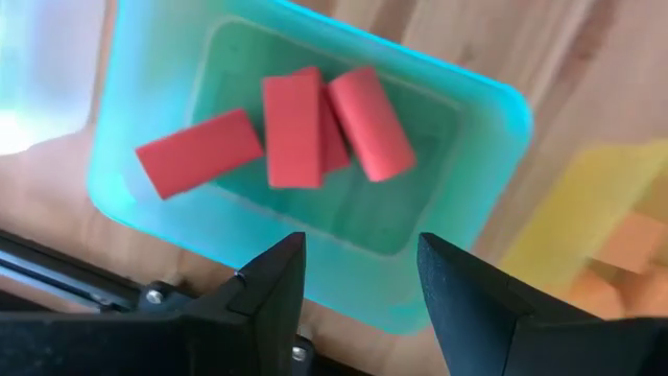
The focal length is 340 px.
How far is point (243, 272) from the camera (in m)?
0.076
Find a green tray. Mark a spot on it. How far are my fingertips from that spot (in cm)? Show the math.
Where the fingertips would meet: pixel (367, 250), depth ≈ 11.0 cm
Green tray: pixel (480, 136), depth ≈ 18.9 cm
Ahead = object depth − fingertip depth = 18.9 − 11.0 = 7.9 cm
Right of the fingertips ≈ 7.1 cm
Down from the fingertips ≈ -5.0 cm
Total distance = √(ahead² + right² + down²) = √(7.9² + 7.1² + (-5.0)²) = 11.7 cm
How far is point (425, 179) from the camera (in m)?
0.216
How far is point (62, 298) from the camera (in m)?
0.258
